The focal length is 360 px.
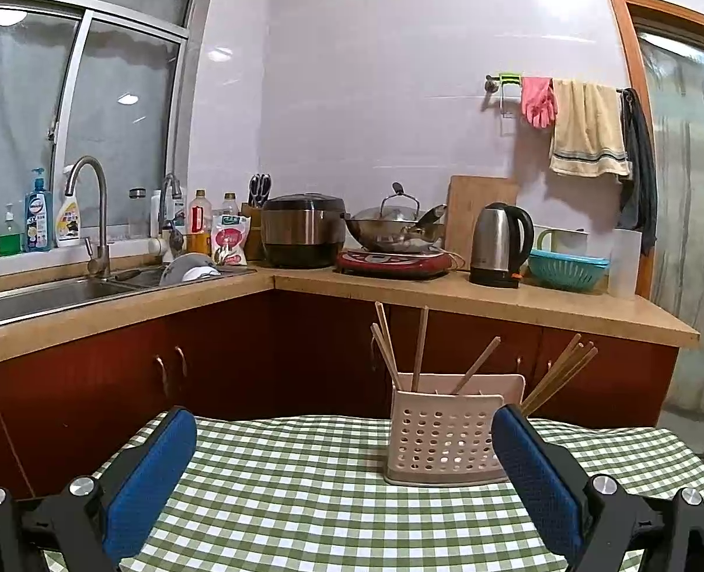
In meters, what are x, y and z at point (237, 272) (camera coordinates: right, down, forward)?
(-0.336, -0.041, 1.027)

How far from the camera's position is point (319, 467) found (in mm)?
471

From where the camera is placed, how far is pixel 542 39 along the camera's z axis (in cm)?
104.0

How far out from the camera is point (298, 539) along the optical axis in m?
0.329

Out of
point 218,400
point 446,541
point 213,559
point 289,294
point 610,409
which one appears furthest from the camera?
point 289,294

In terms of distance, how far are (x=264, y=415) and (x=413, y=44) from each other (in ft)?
5.128

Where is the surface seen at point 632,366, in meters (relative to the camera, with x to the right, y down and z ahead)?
(0.640, 0.169, 0.620)

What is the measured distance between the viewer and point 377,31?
4.405 feet

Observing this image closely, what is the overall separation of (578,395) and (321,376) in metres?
0.696

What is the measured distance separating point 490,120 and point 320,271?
2.857 feet

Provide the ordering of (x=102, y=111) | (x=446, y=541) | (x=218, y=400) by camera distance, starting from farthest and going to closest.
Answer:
1. (x=102, y=111)
2. (x=218, y=400)
3. (x=446, y=541)

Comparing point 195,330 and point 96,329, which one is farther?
point 195,330

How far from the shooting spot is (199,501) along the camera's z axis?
0.370m

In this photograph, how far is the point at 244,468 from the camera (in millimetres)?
451

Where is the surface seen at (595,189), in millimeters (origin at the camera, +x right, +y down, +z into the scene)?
(884, -366, 1062)

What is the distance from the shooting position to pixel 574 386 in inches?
27.31

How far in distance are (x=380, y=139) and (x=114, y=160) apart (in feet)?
3.689

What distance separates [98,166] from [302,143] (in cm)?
96.7

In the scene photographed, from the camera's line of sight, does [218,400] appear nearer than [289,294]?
Yes

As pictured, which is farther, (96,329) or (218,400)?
(218,400)

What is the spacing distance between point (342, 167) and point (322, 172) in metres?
0.103

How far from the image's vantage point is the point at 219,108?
1.437 m

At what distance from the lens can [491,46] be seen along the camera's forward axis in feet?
3.750
